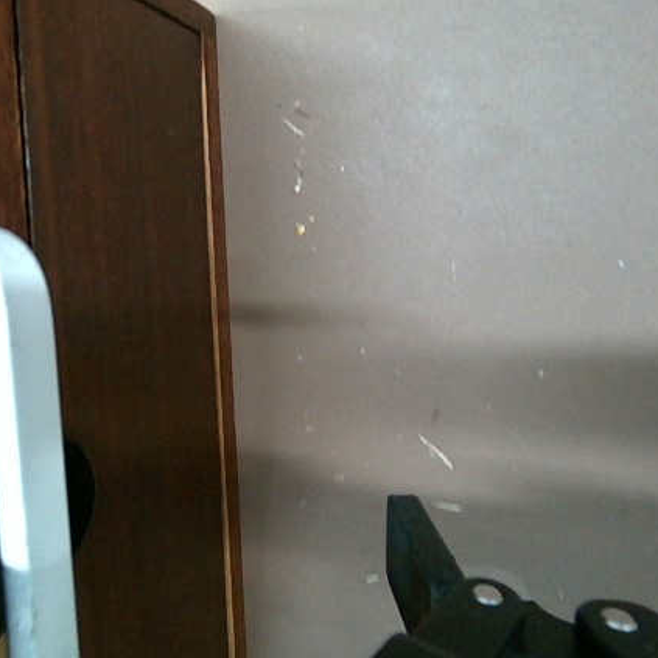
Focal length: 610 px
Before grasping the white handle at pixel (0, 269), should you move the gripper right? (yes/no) no
